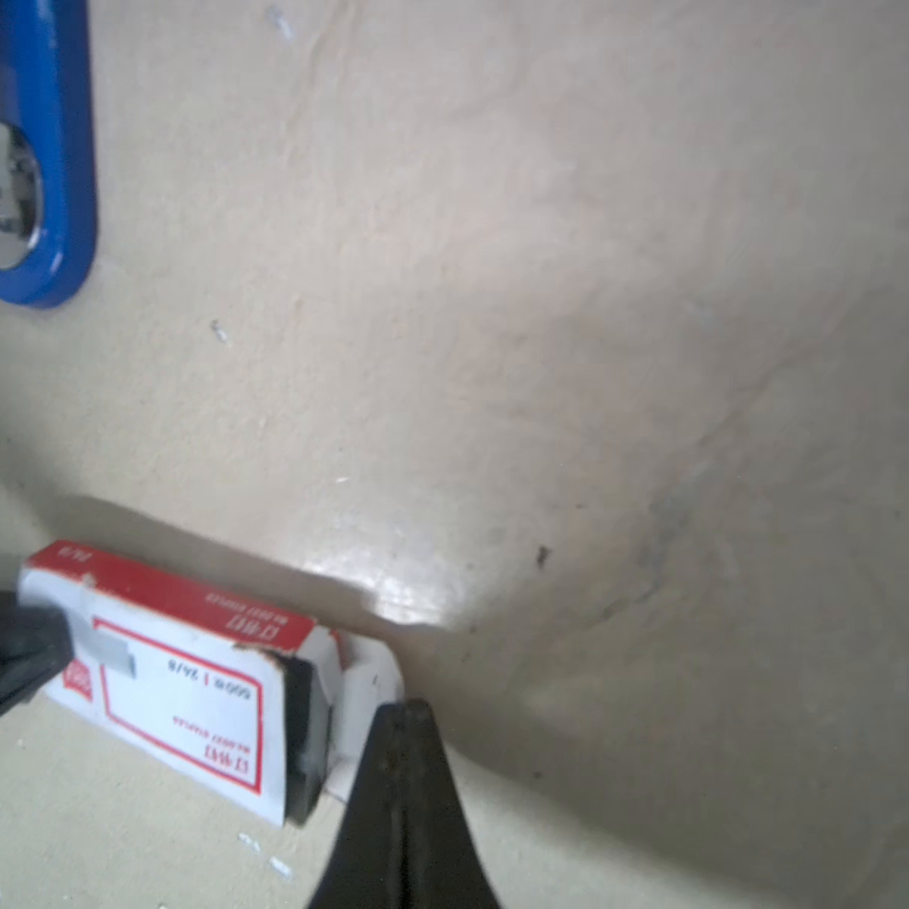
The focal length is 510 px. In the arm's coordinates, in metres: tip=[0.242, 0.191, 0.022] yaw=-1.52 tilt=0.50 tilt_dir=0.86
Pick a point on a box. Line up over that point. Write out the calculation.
Box: pixel (245, 692)
Where the gripper would land: (414, 709)
Gap right in the picture ≈ -0.029 m
Gap up in the picture ≈ 0.007 m
Picture right, in the arm's axes = (cos(yaw), sin(yaw)) = (cos(-1.52), sin(-1.52)) = (0.051, -0.999)
Picture up, in the arm's axes = (-sin(yaw), cos(yaw)) = (0.999, 0.051)
Move = gap right × picture right + gap up × picture up = -0.029 × (0.051, -0.999) + 0.007 × (0.999, 0.051) = (0.006, 0.029) m
New position = tip + move = (0.242, 0.191) + (0.006, 0.029) = (0.248, 0.220) m
Length of the move = √(0.006² + 0.029²) = 0.030 m
Lined up before moving (within 0.02 m)? 0.030 ≥ 0.02, so no
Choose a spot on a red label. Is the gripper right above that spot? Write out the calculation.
Red label: pixel (235, 616)
Where the gripper would land: (414, 709)
Gap right in the picture ≈ -0.033 m
Gap up in the picture ≈ 0.019 m
Picture right, in the arm's axes = (cos(yaw), sin(yaw)) = (cos(-1.52), sin(-1.52)) = (0.051, -0.999)
Picture up, in the arm's axes = (-sin(yaw), cos(yaw)) = (0.999, 0.051)
Move = gap right × picture right + gap up × picture up = -0.033 × (0.051, -0.999) + 0.019 × (0.999, 0.051) = (0.017, 0.034) m
New position = tip + move = (0.242, 0.191) + (0.017, 0.034) = (0.259, 0.225) m
Length of the move = √(0.017² + 0.034²) = 0.038 m
Lined up (within 0.02 m)? 0.038 ≥ 0.02, so no
